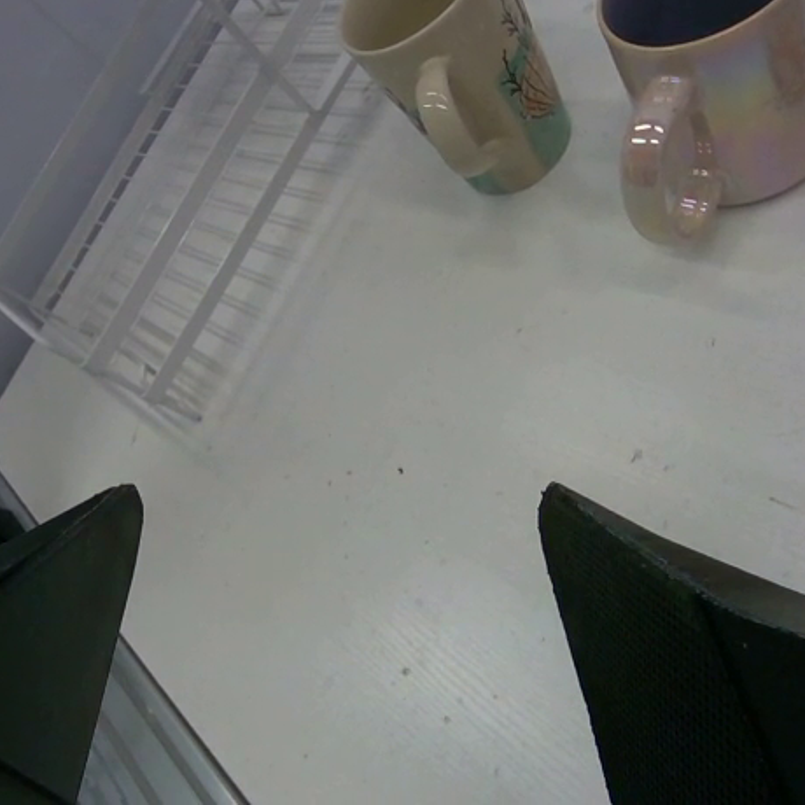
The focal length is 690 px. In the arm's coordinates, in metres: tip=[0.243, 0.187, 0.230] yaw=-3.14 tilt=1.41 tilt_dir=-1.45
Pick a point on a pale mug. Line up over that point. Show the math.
Pale mug: pixel (732, 70)
Where the gripper would land: (626, 625)
Gap right in the image ≈ 0.104 m
Gap up in the image ≈ 0.185 m
Image right, in the arm's axes = (cos(yaw), sin(yaw)) = (cos(-3.14), sin(-3.14)) = (-1.000, -0.002)
Image up, in the arm's axes = (-sin(yaw), cos(yaw)) = (0.002, -1.000)
Move = gap right × image right + gap up × image up = 0.104 × (-1.000, -0.002) + 0.185 × (0.002, -1.000) = (-0.104, -0.185) m
Target = tip + move = (0.243, 0.187) + (-0.104, -0.185) = (0.139, 0.002) m
Length of the move = √((-0.104)² + (-0.185)²) = 0.212 m
Lined up before the move (within 0.02 m)? 0.212 ≥ 0.02, so no
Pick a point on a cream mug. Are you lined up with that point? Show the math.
Cream mug: pixel (469, 70)
Where the gripper would land: (626, 625)
Gap right in the image ≈ 0.001 m
Gap up in the image ≈ 0.255 m
Image right, in the arm's axes = (cos(yaw), sin(yaw)) = (cos(-3.14), sin(-3.14)) = (-1.000, -0.002)
Image up, in the arm's axes = (-sin(yaw), cos(yaw)) = (0.002, -1.000)
Move = gap right × image right + gap up × image up = 0.001 × (-1.000, -0.002) + 0.255 × (0.002, -1.000) = (0.000, -0.255) m
Target = tip + move = (0.243, 0.187) + (0.000, -0.255) = (0.243, -0.068) m
Length of the move = √(0.000² + (-0.255)²) = 0.255 m
Lined up (within 0.02 m)? 0.255 ≥ 0.02, so no
